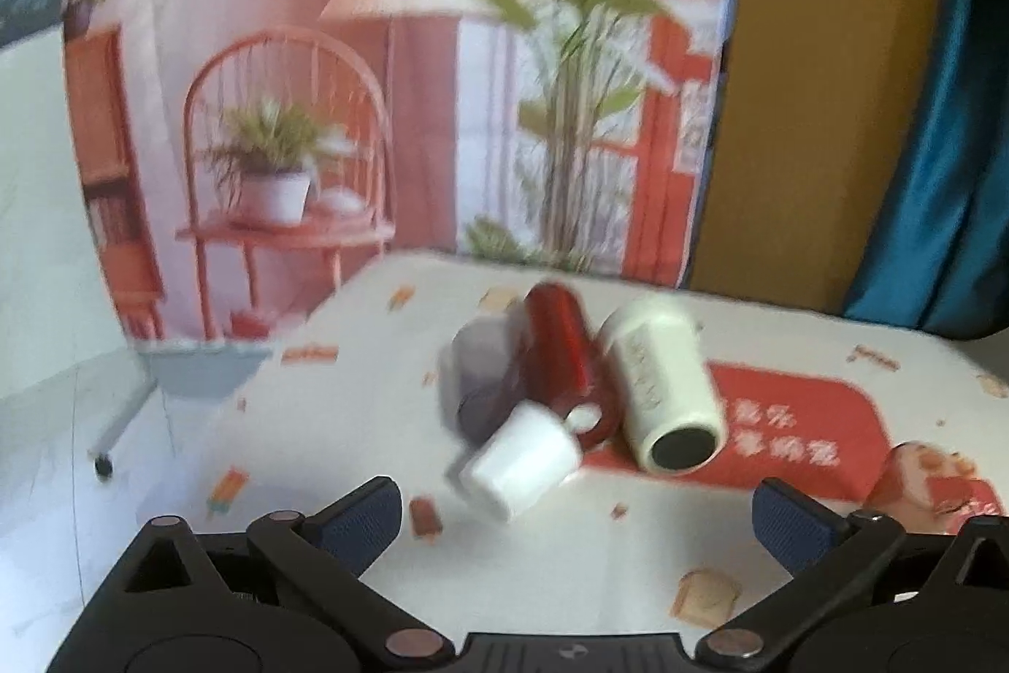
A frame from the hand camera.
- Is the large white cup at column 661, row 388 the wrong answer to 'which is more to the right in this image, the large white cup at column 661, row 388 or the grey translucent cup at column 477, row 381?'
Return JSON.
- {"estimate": "no"}
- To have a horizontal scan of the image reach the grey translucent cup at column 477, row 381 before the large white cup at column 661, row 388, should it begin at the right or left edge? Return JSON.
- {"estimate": "left"}
